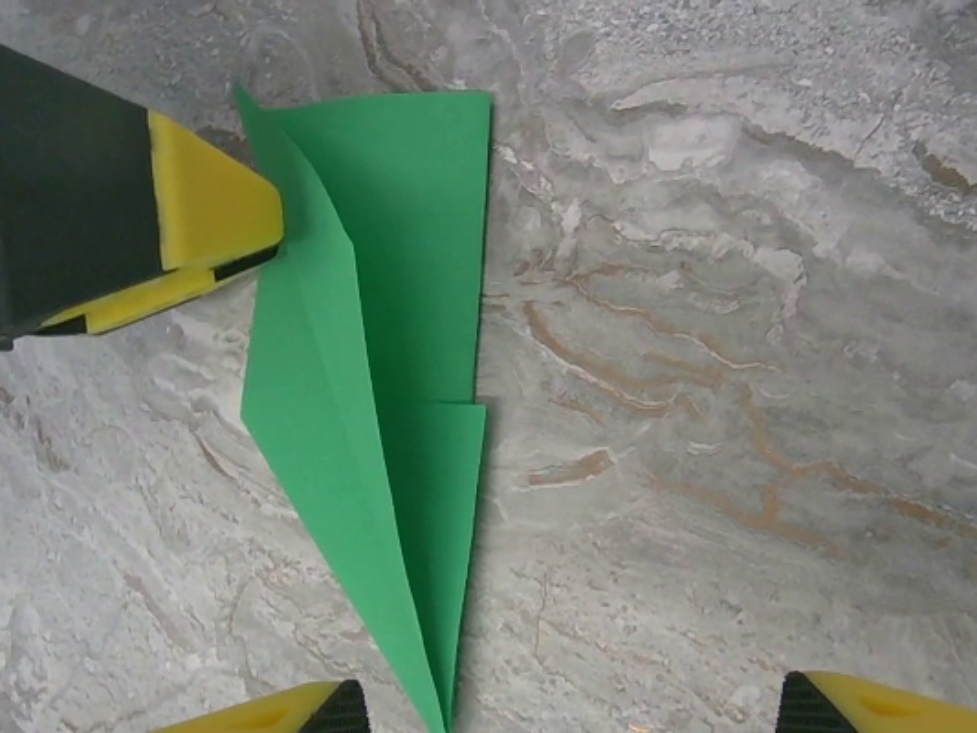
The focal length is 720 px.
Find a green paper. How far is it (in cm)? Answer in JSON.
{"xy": [362, 413], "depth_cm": 19.4}
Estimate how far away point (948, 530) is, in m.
0.152
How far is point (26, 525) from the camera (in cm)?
29.2
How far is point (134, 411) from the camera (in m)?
0.272
